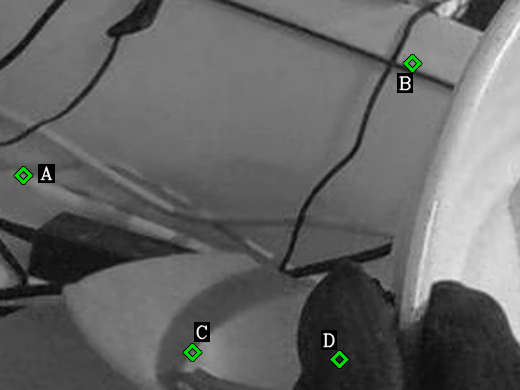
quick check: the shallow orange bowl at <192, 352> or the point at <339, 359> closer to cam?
Of the point at <339, 359> and the shallow orange bowl at <192, 352>, the one nearer the lens is the point at <339, 359>.
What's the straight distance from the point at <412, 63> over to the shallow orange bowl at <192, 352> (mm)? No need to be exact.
The distance separating the point at <412, 63> and the shallow orange bowl at <192, 352> is roughly 231 mm.
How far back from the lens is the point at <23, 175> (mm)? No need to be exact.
The point at <23, 175> lies at roughly 522 mm from the camera.
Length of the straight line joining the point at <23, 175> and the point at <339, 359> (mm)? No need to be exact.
From the point at <23, 175> to the point at <339, 359> it is 484 mm.
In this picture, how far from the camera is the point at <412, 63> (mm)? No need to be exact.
The point at <412, 63> is at a depth of 455 mm.
